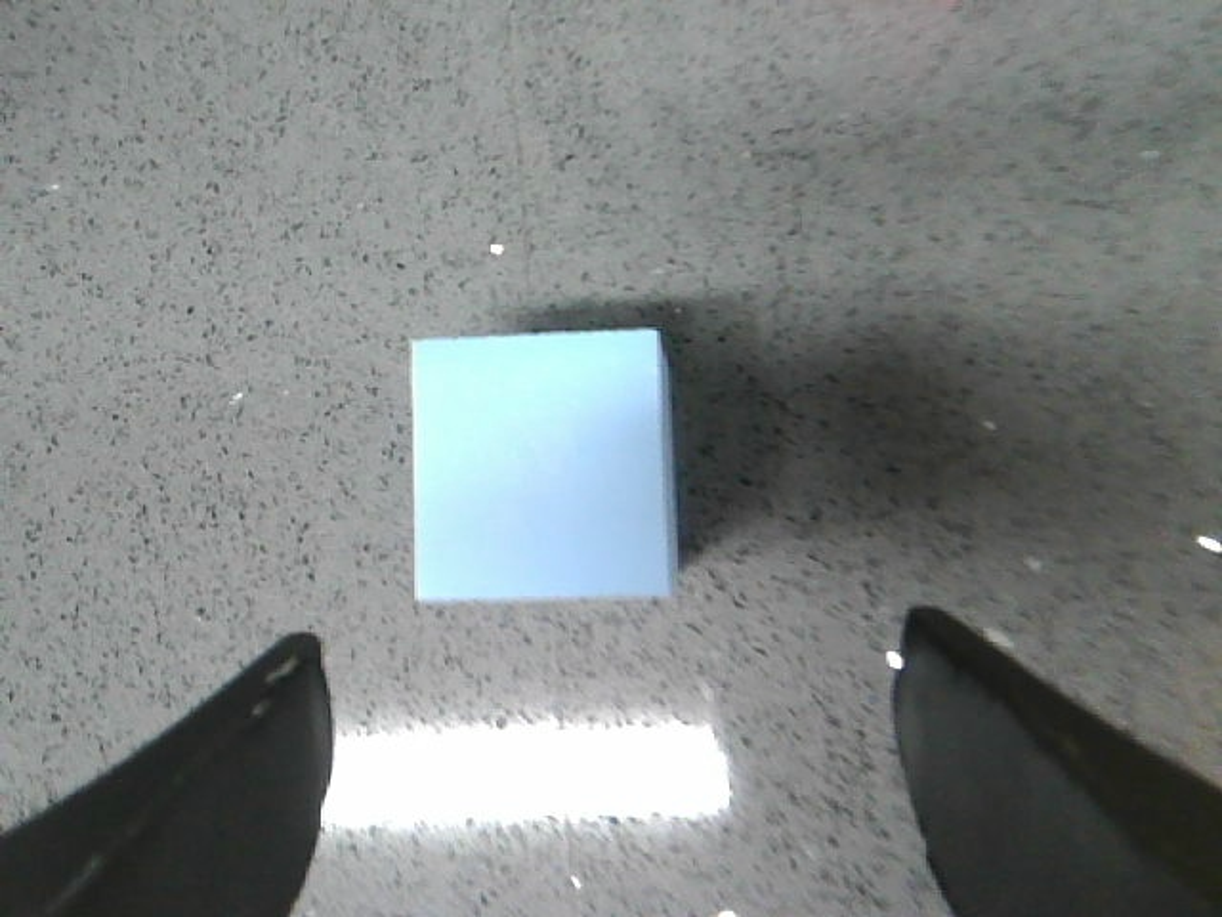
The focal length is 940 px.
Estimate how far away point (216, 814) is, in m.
0.084
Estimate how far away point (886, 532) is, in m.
0.265
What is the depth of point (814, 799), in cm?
26.2
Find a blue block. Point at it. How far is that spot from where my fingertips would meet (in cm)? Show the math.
Where the fingertips would meet: pixel (629, 694), depth ~ 11.7 cm
Blue block: pixel (541, 430), depth ~ 22.1 cm
Ahead = object depth - fingertip depth = 22.1 - 11.7 = 10.4 cm
Right of the fingertips ~ -1.8 cm
Down from the fingertips ~ -3.3 cm
Total distance = sqrt(ahead**2 + right**2 + down**2) = sqrt(10.4**2 + (-1.8)**2 + (-3.3)**2) = 11.1 cm
